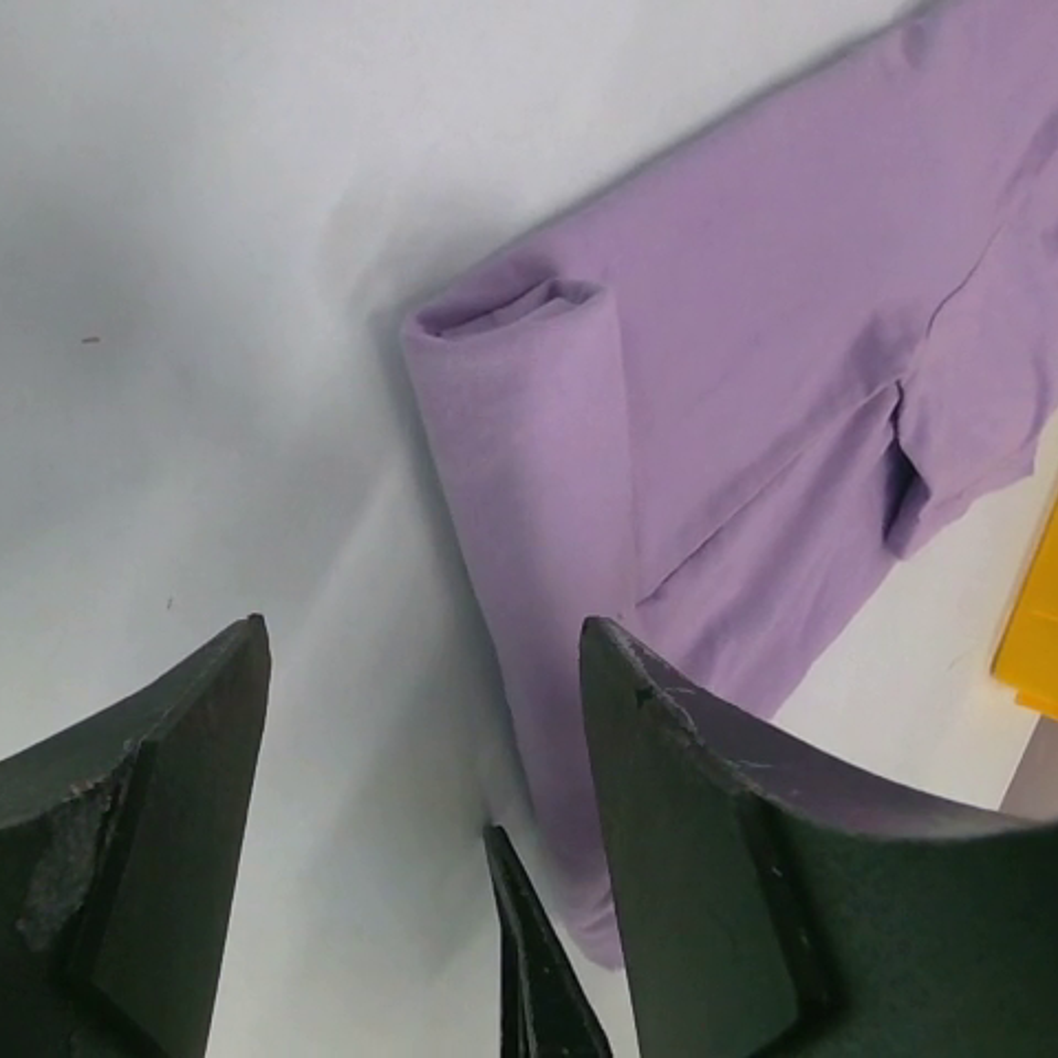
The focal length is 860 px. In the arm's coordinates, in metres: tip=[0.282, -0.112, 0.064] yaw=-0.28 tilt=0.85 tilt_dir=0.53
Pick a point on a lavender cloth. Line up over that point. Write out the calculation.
Lavender cloth: at (710, 402)
Where the gripper would land: (264, 556)
Offset right in the picture ≈ 0.156 m
Offset up in the picture ≈ 0.020 m
Picture right, in the arm's axes = (cos(yaw), sin(yaw)) = (cos(-0.28), sin(-0.28)) = (0.961, -0.276)
Picture up, in the arm's axes = (-sin(yaw), cos(yaw)) = (0.276, 0.961)
Move = offset right × picture right + offset up × picture up = 0.156 × (0.961, -0.276) + 0.020 × (0.276, 0.961) = (0.155, -0.024) m
New position = tip + move = (0.282, -0.112) + (0.155, -0.024) = (0.437, -0.136) m
Distance to move = √(0.155² + (-0.024)²) = 0.157 m
Lined up before moving (within 0.02 m)? 0.157 ≥ 0.02, so no
